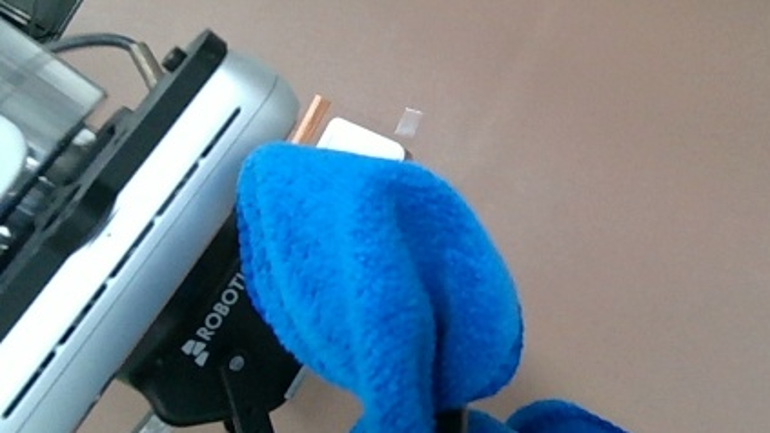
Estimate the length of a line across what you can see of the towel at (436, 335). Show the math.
Real size ≈ 3.9 cm
Edge pixels: (330, 381), (520, 299)
Size in pixels = √((520 − 330)² + (381 − 299)²) = 207 px
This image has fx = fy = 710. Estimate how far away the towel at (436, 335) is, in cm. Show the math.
Depth = focal length × real size ÷ size in pixels = 710 × 3.9 ÷ 207 = 13.4 cm
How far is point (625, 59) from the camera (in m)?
0.63
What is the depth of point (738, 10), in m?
0.59
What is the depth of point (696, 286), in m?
0.53
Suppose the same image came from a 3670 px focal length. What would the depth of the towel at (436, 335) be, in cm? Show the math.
Depth = focal length × real size ÷ size in pixels = 3670 × 3.9 ÷ 207 = 69.1 cm
